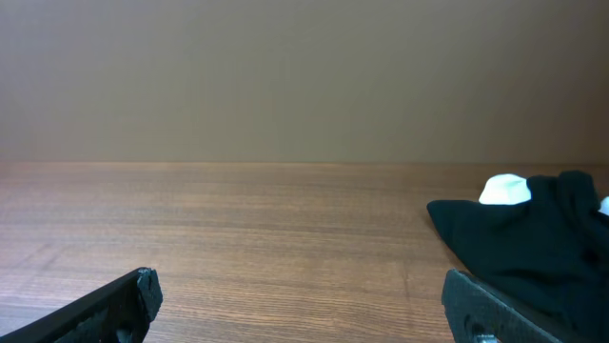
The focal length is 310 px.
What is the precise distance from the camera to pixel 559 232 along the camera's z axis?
1.187 ft

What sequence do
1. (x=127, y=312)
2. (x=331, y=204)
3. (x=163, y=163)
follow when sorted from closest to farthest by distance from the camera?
(x=127, y=312) → (x=331, y=204) → (x=163, y=163)

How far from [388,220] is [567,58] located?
0.405 metres

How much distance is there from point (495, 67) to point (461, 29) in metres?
0.091

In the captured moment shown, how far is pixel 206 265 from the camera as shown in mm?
377

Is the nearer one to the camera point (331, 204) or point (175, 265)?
point (175, 265)

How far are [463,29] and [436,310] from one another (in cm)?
43.4

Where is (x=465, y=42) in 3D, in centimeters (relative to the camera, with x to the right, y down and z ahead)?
(27.1, -21.2, 50.6)

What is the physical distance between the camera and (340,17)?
1.667 feet

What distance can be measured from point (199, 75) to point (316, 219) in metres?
0.352

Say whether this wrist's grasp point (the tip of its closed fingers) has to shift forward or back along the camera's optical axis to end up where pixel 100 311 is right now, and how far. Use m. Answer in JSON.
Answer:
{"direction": "back", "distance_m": 0.027}

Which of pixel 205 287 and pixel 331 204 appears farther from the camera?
pixel 331 204

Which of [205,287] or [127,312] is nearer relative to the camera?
[127,312]

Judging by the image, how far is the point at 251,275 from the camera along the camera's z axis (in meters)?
0.358

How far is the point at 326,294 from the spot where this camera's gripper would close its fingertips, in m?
0.255

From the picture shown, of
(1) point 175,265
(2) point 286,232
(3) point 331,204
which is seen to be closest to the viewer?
(1) point 175,265

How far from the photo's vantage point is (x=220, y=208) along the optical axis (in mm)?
496

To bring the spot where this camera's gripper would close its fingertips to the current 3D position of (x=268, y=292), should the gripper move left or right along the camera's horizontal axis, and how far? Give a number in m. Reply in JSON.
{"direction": "left", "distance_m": 0.035}

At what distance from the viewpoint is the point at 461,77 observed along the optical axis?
0.531m

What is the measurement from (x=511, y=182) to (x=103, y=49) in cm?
74.2

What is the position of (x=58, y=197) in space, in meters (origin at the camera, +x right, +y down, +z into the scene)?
(-0.438, 0.049, 0.551)

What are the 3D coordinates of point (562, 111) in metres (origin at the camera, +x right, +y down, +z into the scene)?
(0.461, -0.103, 0.539)

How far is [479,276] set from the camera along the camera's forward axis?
13.36 inches

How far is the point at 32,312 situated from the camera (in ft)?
1.063

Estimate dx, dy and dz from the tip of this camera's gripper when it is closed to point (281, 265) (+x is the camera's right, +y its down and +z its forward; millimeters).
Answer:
(-24, 79, 277)

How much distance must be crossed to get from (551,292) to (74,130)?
0.850 meters

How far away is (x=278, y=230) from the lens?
436 mm
